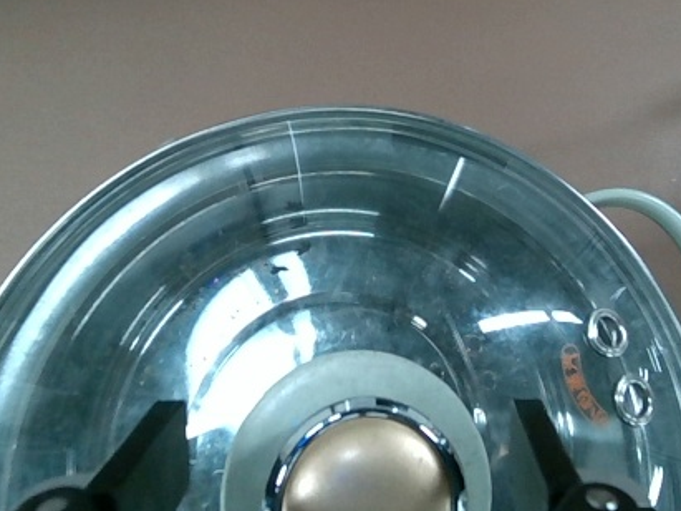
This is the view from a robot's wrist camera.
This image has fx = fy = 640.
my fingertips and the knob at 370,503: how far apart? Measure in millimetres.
~27 millimetres.
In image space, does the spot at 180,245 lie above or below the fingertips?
Above.
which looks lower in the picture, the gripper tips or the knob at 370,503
The knob at 370,503.
